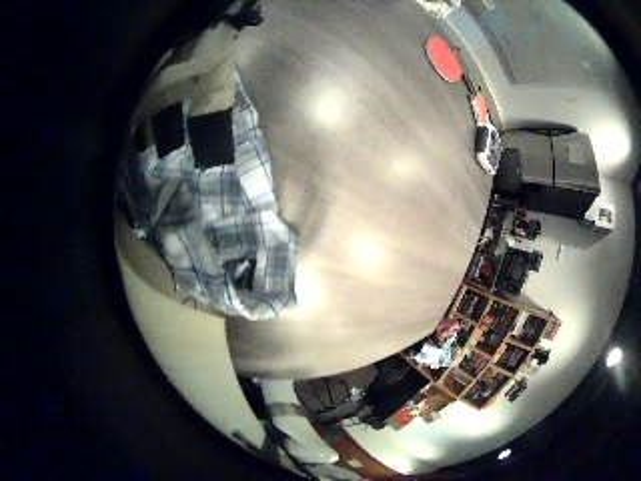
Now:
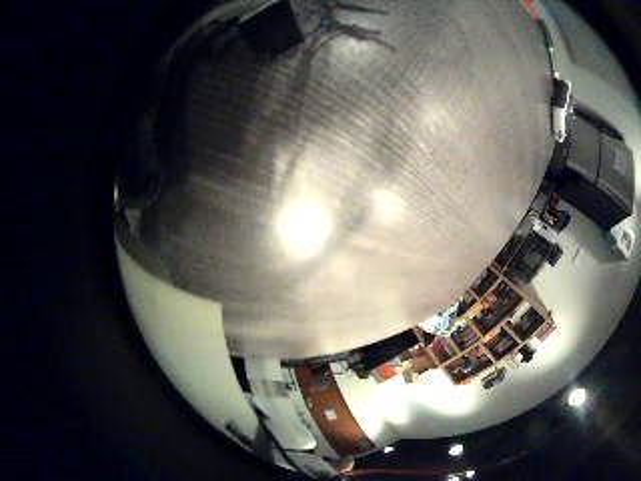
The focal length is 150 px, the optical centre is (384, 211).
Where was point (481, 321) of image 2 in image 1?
[486, 344]
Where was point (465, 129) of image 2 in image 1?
[388, 213]
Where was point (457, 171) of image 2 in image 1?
[389, 232]
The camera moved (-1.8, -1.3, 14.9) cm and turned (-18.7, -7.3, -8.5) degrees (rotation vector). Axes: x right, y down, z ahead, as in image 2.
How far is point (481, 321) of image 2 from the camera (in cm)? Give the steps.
In image 1: (486, 344)
Lens distortion: too large to triangulate
Depth by eye ~ 144.3 cm
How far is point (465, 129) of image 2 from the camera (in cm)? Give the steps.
In image 1: (388, 213)
Lens distortion: too large to triangulate
Depth by eye ~ 9.9 cm
